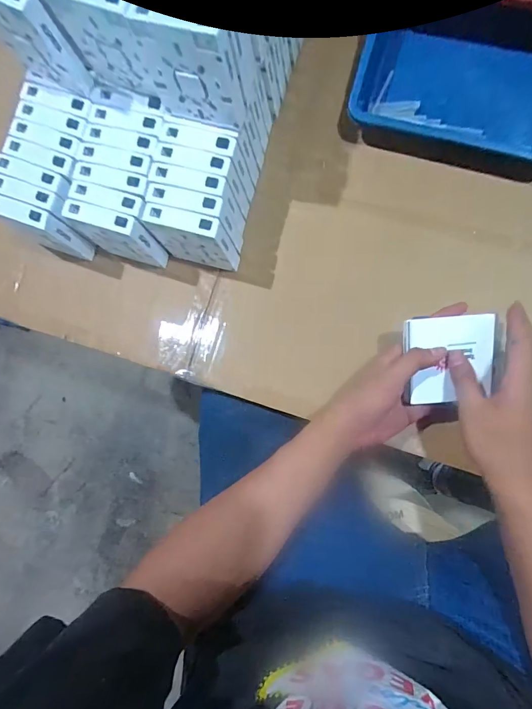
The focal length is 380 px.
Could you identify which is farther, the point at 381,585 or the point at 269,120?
the point at 269,120

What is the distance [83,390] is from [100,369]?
0.101m

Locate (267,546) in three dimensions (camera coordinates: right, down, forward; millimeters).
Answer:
(2, 197, 359)

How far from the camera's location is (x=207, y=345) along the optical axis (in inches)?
19.93

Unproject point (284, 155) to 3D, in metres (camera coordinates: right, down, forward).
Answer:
(0.027, -0.238, 0.535)

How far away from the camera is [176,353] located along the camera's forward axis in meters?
0.515

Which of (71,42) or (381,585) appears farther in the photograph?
(71,42)

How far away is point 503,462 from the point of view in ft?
1.058

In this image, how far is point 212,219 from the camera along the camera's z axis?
44.0cm

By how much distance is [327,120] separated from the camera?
22.28 inches

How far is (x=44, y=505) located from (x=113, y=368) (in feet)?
1.784

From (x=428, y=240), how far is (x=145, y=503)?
3.801 ft

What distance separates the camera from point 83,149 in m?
0.485

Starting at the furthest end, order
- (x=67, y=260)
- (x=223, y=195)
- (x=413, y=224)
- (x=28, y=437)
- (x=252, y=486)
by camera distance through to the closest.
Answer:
(x=28, y=437) > (x=67, y=260) > (x=413, y=224) > (x=223, y=195) > (x=252, y=486)

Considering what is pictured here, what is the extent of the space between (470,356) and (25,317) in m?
0.578

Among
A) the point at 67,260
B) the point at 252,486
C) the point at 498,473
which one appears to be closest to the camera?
the point at 498,473

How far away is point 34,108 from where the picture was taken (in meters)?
0.506

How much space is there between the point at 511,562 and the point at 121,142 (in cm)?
58.9

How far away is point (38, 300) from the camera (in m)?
0.568

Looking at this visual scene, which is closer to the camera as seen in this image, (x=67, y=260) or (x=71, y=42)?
(x=71, y=42)

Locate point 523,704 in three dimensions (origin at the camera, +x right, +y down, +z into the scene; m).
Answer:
(0.221, 0.299, 0.260)

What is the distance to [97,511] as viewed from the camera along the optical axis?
1.261m

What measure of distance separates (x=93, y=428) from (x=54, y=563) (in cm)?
49.9
